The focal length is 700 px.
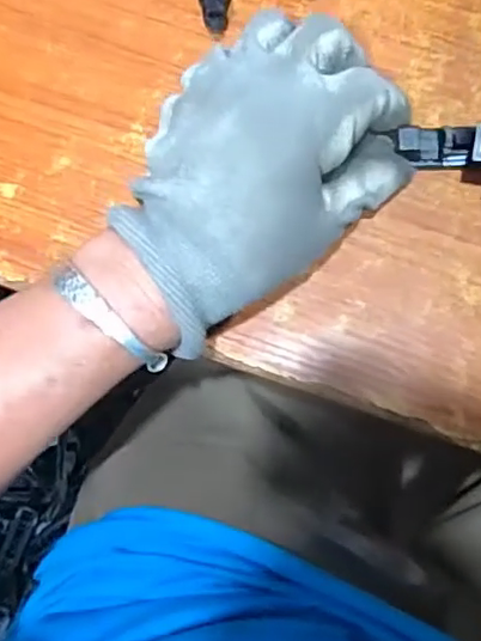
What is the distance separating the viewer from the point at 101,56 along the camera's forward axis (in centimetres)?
34.8

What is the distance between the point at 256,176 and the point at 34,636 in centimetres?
26.0

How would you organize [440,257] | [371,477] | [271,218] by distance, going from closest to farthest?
1. [271,218]
2. [440,257]
3. [371,477]

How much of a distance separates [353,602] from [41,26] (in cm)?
34.3

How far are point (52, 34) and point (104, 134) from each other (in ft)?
0.192

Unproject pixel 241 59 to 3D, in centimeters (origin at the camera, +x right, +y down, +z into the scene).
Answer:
(0.1, -10.7, 28.3)

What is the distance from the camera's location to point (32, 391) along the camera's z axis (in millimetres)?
271

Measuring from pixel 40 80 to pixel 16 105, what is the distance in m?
0.017

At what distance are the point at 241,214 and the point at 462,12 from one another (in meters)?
0.168

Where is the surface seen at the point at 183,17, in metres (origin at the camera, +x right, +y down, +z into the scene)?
(-0.027, -0.151, 0.347)

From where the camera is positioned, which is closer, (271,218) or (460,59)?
(271,218)

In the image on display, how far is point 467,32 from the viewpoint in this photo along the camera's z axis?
33.0 centimetres

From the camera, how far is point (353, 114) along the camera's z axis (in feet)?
0.889

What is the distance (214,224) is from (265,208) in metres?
0.020

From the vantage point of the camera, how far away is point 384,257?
31.9 cm

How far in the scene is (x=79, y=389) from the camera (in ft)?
0.915

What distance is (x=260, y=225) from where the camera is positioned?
0.875ft

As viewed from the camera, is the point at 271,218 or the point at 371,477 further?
the point at 371,477

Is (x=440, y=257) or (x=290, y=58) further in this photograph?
(x=440, y=257)

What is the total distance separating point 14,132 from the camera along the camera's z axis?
0.346 m

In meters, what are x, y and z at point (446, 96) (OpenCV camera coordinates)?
(0.101, -0.109, 0.328)

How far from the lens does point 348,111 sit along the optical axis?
0.270 m

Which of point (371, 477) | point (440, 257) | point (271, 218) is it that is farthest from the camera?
point (371, 477)
